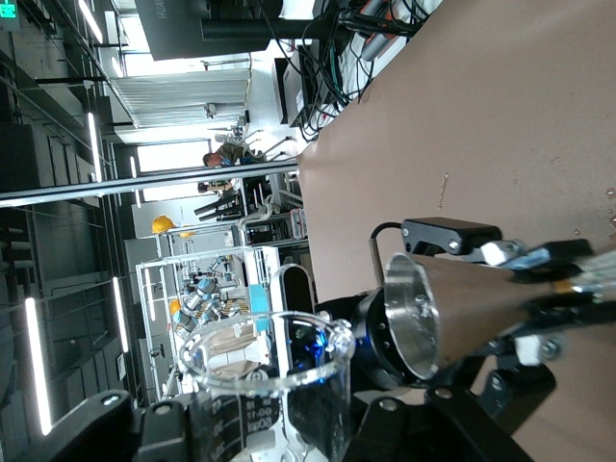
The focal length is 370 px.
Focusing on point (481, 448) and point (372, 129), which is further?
point (372, 129)

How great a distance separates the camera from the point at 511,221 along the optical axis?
0.46 meters

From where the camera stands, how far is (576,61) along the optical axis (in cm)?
35.5

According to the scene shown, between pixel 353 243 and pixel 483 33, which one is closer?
pixel 483 33

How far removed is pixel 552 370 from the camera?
1.423 feet

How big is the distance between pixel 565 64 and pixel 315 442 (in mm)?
432

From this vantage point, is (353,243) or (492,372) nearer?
(492,372)

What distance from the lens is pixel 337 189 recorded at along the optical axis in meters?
1.06

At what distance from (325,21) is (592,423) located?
81.9 cm

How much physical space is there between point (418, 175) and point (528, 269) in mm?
500

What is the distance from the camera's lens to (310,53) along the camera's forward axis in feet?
3.39

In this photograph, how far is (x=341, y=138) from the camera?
3.212 ft

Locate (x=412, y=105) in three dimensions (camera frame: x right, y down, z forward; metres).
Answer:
(0.175, -0.218, 0.636)

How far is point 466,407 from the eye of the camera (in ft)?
0.31

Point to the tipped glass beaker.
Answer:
[274,385]

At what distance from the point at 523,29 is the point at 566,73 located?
78 mm

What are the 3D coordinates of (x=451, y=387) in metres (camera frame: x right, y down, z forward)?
(0.039, 0.043, 0.103)

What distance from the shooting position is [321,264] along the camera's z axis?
4.393ft
